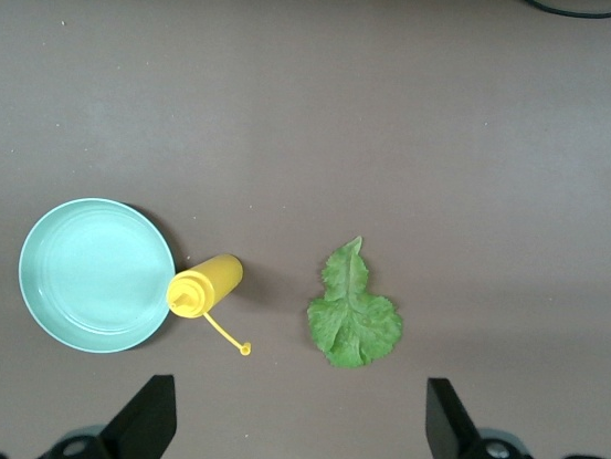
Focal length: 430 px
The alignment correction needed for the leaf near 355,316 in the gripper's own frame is 0.043m to the right and 0.094m down.
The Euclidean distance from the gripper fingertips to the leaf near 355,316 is 0.394m.
